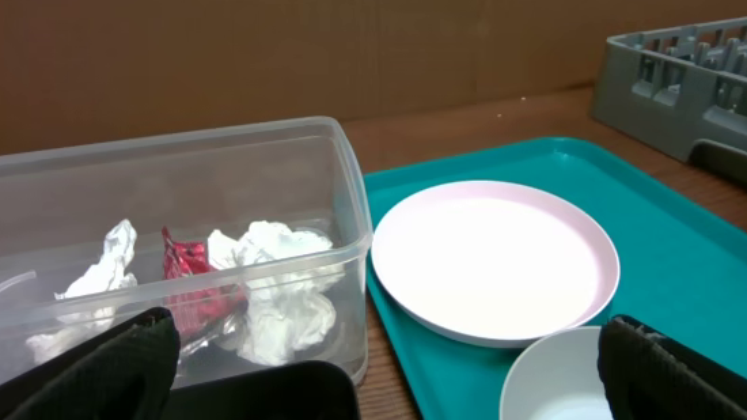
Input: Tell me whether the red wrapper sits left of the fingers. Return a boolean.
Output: True
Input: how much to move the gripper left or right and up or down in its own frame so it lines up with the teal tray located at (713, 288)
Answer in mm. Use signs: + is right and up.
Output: +240, -145
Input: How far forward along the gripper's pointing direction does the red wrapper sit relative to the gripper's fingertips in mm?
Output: 100
